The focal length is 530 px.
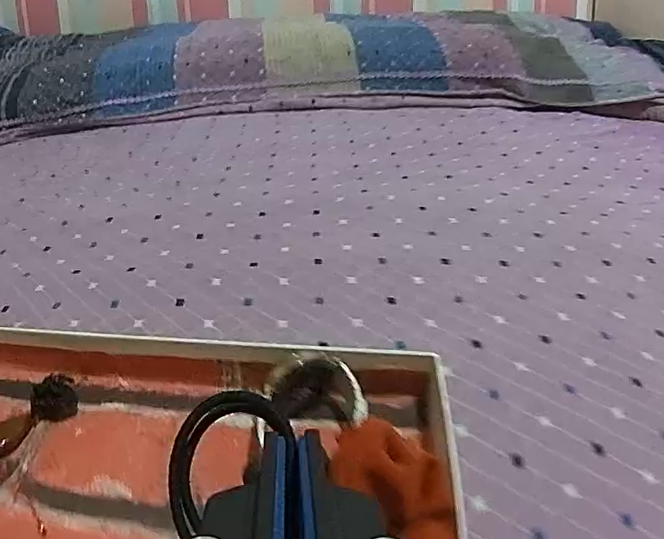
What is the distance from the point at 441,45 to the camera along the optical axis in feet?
3.114

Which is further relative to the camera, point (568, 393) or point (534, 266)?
point (534, 266)

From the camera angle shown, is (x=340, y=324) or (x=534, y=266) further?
(x=534, y=266)

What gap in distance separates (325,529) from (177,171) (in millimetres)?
647

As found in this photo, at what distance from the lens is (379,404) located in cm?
30.7

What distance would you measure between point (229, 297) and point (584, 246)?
33.8 cm

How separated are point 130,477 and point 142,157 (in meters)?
0.573

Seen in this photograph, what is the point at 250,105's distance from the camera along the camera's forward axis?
90.6 cm

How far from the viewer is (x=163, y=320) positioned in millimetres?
378

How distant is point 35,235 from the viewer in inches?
20.00

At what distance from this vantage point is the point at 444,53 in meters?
0.941

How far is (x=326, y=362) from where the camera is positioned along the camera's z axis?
288mm

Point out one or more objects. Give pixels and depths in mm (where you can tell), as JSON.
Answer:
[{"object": "thin black hair tie", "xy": [198, 450]}, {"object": "orange scrunchie", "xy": [405, 475], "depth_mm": 175}, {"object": "purple bed cover", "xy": [628, 330], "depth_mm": 368}]

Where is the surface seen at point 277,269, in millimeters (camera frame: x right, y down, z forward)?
(-44, -1, 438)

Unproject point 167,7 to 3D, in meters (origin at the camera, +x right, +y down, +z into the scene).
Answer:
(-0.473, -0.801, 1.407)

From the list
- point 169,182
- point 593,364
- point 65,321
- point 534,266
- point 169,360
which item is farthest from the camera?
point 169,182

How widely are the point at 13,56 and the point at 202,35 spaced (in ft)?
1.830

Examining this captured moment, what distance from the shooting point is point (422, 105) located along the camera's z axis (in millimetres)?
930
